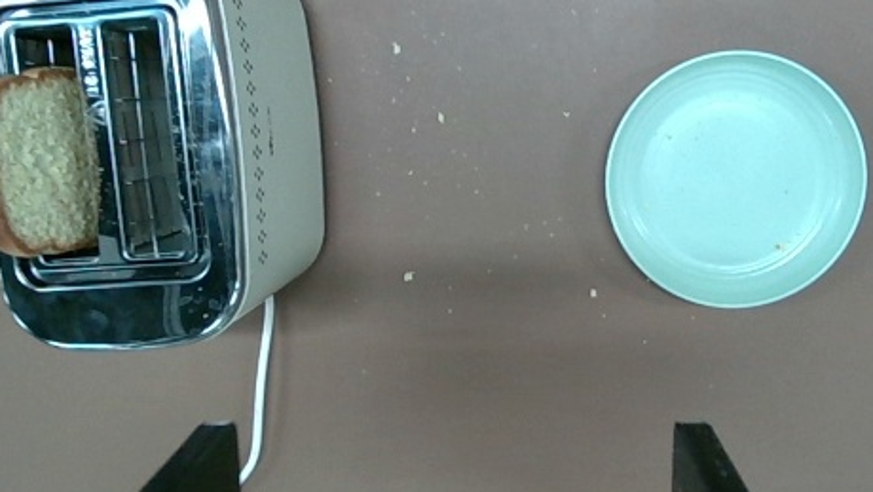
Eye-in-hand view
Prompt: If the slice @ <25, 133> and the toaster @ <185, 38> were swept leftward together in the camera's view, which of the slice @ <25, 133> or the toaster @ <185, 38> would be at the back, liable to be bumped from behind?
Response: The toaster

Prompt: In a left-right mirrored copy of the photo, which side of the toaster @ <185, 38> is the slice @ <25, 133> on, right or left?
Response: Right

